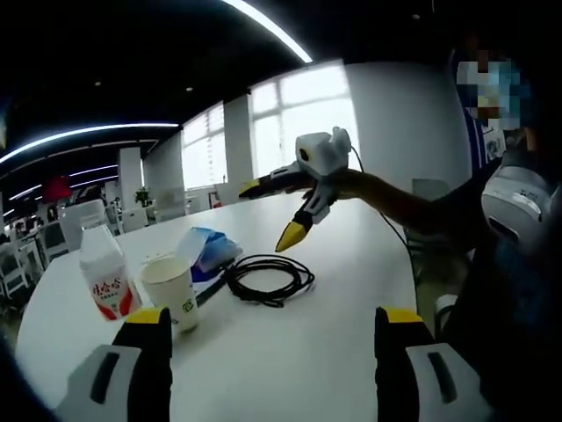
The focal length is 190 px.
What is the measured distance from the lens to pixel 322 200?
0.887 feet

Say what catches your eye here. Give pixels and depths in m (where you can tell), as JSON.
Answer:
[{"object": "round white table", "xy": [334, 264], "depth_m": 0.351}, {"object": "coiled black cable", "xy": [268, 280]}]

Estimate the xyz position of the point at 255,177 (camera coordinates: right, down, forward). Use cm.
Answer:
(-39.4, -80.1, 311.9)

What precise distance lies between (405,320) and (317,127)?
9.019 ft

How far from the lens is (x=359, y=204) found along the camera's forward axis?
1.010m

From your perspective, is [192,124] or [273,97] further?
[192,124]

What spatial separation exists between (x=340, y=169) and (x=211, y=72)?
11.121ft

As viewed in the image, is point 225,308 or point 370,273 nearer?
point 225,308

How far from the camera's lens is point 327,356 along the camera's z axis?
15.0 centimetres

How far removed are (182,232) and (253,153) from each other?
2648mm

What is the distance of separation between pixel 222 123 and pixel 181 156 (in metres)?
1.790

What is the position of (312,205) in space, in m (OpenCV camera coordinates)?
(0.048, -0.027, 0.266)

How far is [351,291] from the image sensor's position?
25.7 centimetres

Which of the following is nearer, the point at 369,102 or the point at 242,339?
the point at 242,339

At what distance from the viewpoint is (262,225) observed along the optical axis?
27.41 inches

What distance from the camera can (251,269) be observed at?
13.80 inches

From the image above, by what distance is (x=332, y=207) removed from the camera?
0.967 m

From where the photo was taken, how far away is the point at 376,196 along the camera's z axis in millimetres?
299
